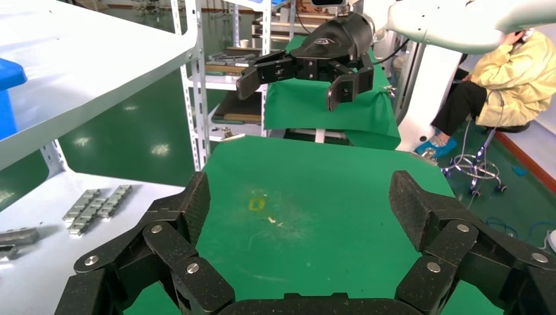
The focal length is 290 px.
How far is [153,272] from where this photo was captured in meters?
0.10

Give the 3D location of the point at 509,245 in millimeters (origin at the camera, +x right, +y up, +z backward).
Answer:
(79, -29, -97)

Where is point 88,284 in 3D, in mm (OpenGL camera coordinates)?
(-55, -36, -82)

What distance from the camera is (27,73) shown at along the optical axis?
399mm

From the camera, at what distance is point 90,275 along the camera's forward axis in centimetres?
8.5

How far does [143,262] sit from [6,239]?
0.64 m

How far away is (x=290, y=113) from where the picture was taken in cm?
141.2

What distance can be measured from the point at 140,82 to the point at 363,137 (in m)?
1.27

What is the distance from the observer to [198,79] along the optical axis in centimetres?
61.0

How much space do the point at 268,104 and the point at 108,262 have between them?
4.324 feet

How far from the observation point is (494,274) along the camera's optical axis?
9.7 centimetres

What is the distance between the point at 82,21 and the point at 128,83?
338 mm

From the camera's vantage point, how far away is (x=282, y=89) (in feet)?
4.43

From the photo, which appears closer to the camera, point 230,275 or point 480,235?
point 480,235

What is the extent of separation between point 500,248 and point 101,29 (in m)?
0.71

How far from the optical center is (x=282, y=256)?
20.11 inches

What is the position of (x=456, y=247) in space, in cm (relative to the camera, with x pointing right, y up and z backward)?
(5.9, -2.9, -9.4)

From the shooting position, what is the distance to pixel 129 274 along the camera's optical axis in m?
0.10

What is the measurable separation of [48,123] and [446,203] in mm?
353

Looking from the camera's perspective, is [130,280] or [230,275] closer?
[130,280]

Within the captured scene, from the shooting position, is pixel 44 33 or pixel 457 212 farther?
pixel 44 33
